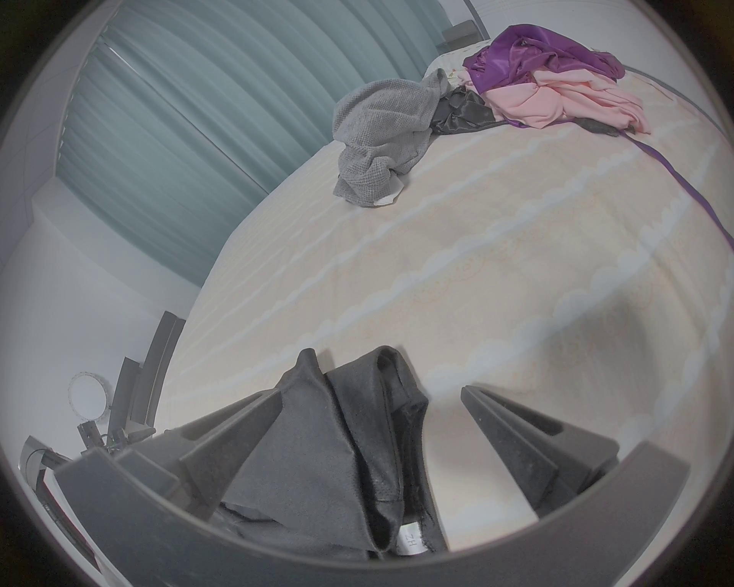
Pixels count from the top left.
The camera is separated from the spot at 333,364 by 153 mm.
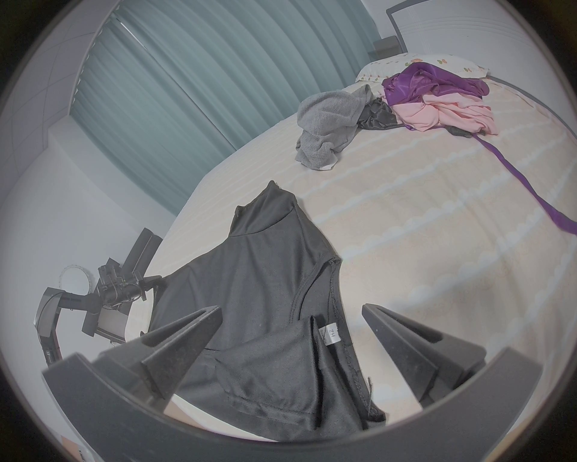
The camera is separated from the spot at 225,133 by 1322 mm.
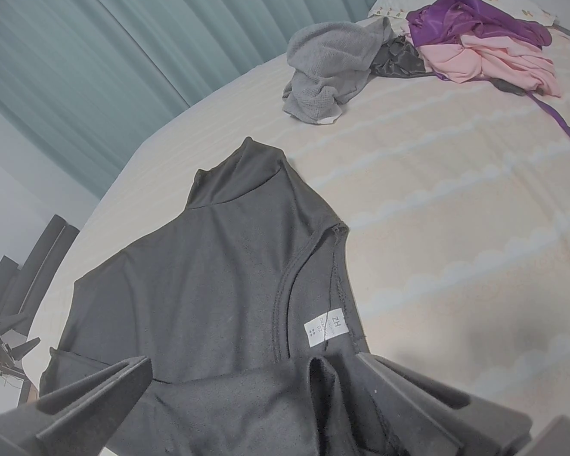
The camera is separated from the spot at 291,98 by 365 mm.
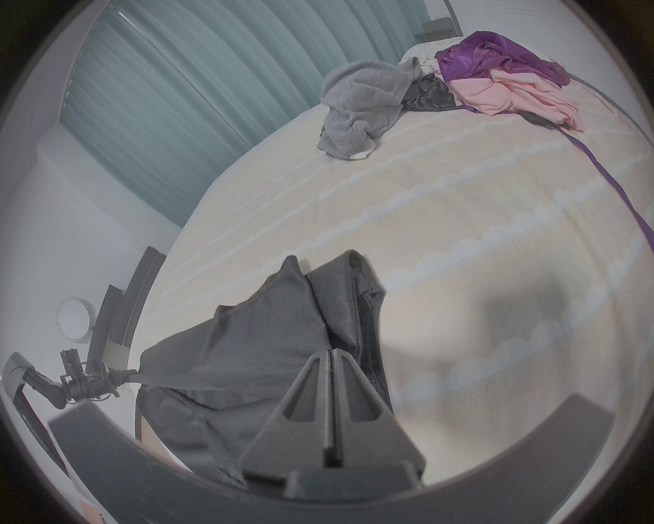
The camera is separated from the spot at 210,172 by 1417 mm.
